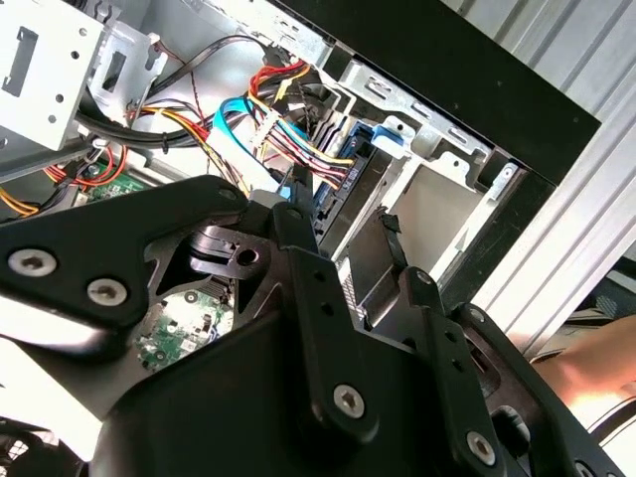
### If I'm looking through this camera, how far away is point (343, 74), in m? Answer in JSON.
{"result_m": 0.176}

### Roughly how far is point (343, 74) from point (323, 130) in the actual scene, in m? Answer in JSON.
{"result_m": 0.099}

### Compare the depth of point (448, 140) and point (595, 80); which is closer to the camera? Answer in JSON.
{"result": "point (448, 140)"}

